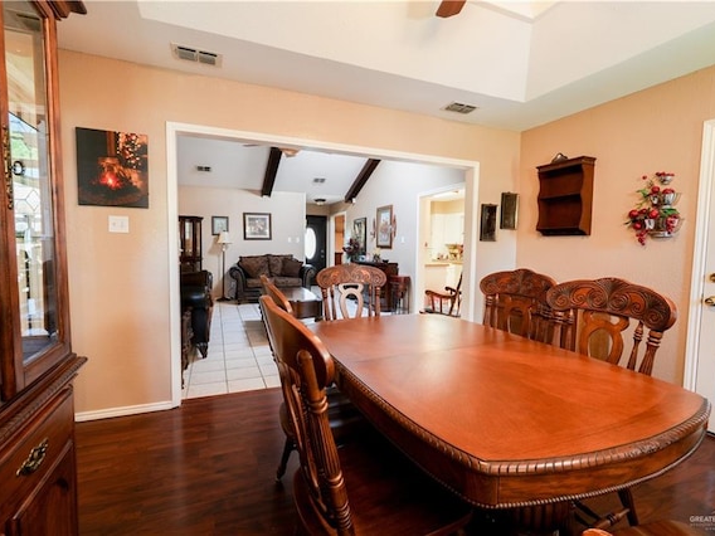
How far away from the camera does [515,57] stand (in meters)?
2.68

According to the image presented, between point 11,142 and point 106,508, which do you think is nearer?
point 11,142

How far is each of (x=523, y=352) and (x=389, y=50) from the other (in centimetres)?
209

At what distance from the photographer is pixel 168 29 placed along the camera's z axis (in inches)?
78.0

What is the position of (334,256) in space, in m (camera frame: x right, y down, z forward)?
(-0.69, -0.36, 10.48)

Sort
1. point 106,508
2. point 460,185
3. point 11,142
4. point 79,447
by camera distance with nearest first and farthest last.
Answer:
point 11,142 → point 106,508 → point 79,447 → point 460,185

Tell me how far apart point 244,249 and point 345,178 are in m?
2.75

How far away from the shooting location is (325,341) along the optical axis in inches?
64.5

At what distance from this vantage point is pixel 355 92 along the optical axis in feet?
9.15

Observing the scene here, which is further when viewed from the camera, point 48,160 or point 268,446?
point 268,446

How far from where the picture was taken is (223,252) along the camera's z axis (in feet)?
25.1

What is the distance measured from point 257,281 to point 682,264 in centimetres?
631

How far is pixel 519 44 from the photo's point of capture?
8.59 ft

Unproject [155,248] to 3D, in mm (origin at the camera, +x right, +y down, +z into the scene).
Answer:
(-1408, -137, 2447)

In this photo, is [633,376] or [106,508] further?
[106,508]

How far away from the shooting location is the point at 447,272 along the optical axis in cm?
690

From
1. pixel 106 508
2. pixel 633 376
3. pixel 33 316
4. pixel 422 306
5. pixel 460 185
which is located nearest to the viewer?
pixel 33 316

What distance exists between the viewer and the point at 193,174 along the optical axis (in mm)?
6887

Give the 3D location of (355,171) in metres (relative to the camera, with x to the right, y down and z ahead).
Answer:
(-0.04, -2.00, 7.28)

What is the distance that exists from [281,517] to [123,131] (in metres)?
2.48

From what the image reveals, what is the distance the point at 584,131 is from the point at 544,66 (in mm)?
801

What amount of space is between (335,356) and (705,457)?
2.31 m

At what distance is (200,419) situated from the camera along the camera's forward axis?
7.83 ft
